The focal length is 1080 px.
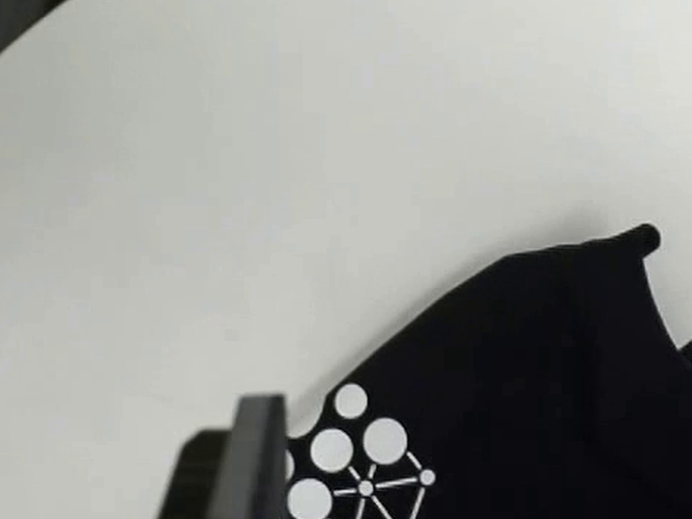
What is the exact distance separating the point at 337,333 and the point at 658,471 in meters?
0.16

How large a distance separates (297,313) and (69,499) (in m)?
0.16

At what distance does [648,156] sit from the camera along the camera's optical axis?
467mm

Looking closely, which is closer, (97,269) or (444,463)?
(444,463)

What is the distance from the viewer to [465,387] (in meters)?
0.48

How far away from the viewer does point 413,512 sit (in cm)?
49.0

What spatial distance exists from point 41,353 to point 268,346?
124mm

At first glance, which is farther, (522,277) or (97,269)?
(97,269)

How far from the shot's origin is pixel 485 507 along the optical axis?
480 mm

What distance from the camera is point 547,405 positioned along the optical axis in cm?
46.9

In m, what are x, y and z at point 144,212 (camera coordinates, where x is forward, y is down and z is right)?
(0.539, -0.023, -0.100)

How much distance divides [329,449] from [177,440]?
3.21 inches

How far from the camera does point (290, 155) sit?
0.52m

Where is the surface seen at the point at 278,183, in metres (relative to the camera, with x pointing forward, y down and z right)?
(0.518, -0.036, -0.032)

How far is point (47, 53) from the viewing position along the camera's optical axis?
1.826 feet

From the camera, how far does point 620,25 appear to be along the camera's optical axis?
1.545 ft

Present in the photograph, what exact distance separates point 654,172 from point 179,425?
0.26 meters

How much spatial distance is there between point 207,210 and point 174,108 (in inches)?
2.11

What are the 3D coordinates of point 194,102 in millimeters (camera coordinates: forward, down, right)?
(531, -76, -73)

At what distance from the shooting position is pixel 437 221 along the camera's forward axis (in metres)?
0.49
